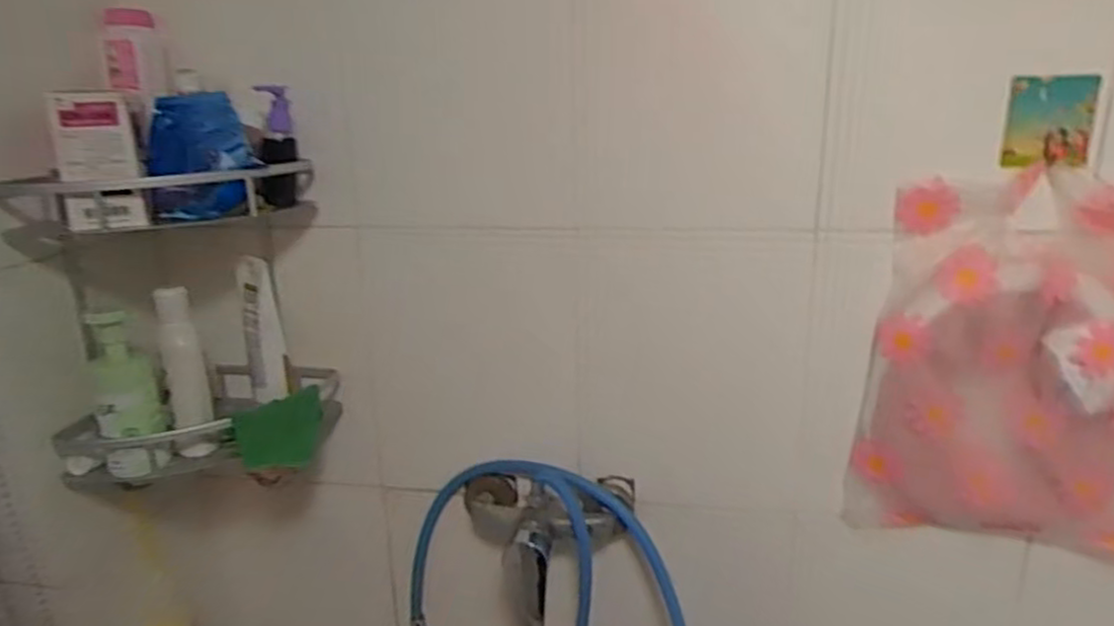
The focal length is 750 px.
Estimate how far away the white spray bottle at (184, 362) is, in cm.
78.3
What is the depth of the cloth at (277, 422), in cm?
81.8
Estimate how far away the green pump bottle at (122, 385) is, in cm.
74.7
